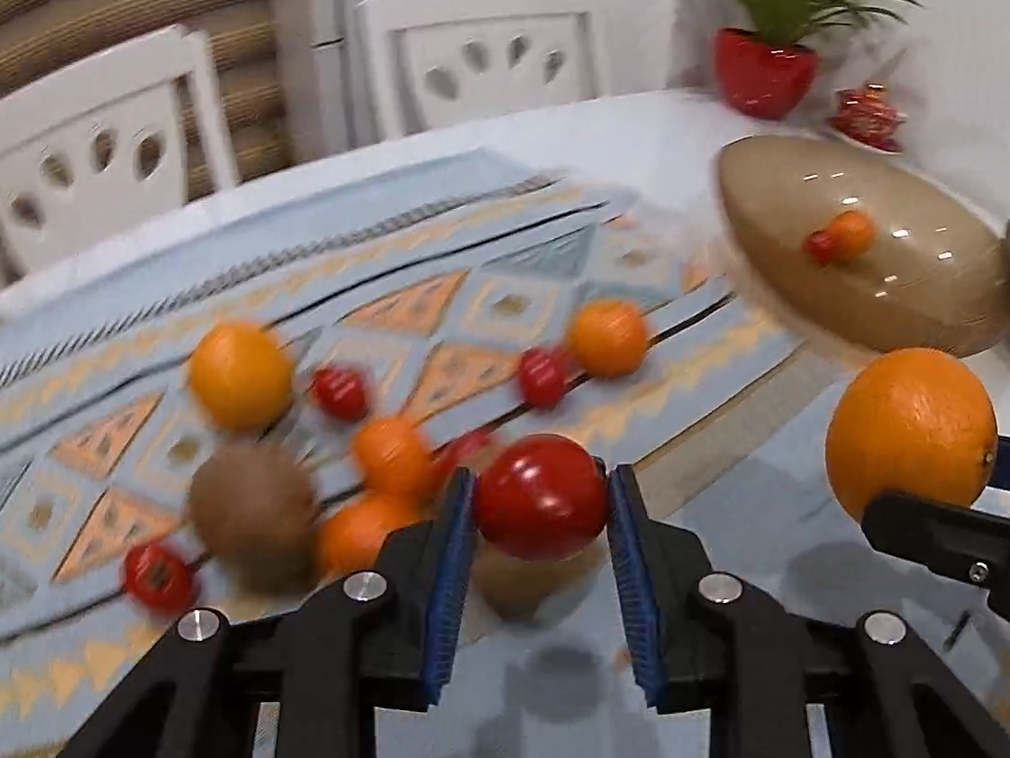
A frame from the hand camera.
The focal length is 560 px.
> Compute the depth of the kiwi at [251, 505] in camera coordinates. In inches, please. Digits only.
7.1
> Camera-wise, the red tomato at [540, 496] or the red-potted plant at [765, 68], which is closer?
red tomato
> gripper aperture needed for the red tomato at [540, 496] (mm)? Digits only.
27
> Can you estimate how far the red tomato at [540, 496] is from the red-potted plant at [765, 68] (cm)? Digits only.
72.4
